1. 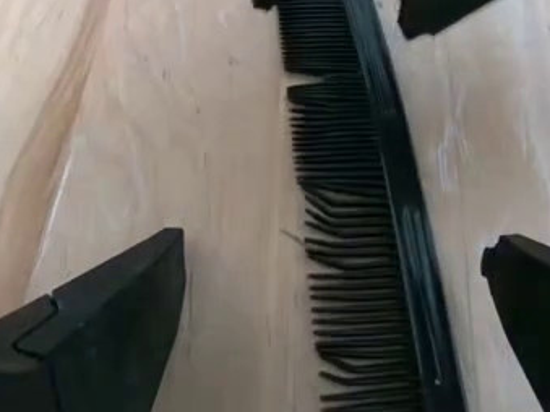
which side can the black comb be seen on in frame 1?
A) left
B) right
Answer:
B)
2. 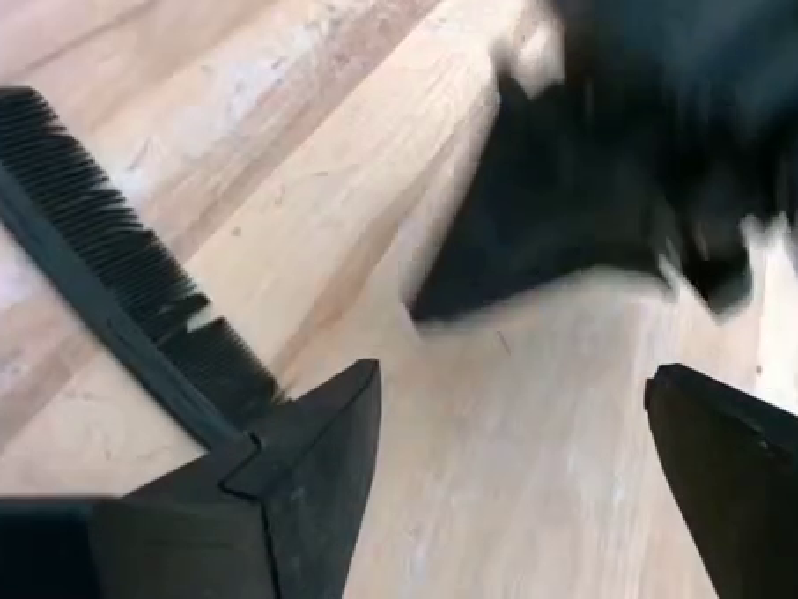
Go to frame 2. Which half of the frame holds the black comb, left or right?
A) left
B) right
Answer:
A)
